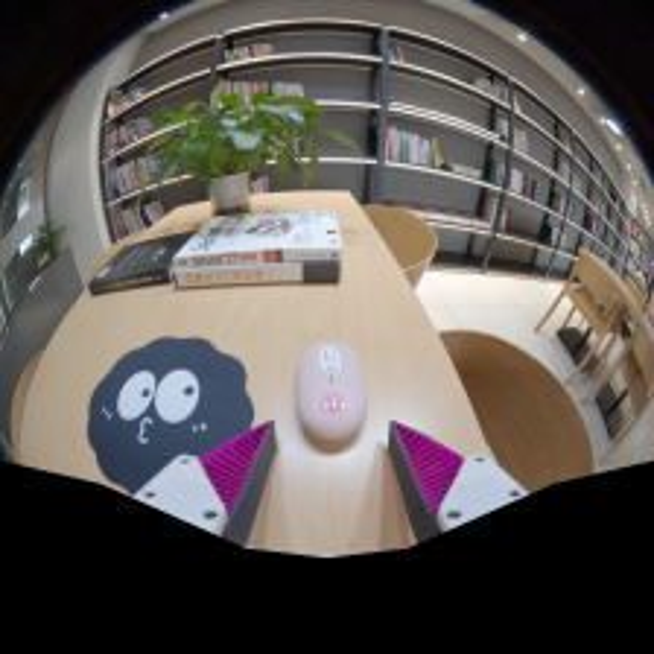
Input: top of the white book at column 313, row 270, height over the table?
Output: 1.1 inches
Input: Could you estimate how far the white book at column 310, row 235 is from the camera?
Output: 15.1 inches
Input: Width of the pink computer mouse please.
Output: 2.1 inches
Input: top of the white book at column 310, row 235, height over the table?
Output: 2.1 inches
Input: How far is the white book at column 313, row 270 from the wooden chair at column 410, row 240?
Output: 18.2 inches
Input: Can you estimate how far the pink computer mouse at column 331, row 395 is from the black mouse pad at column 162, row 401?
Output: 6.8 inches
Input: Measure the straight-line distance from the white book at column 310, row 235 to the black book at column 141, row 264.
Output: 13.0 inches
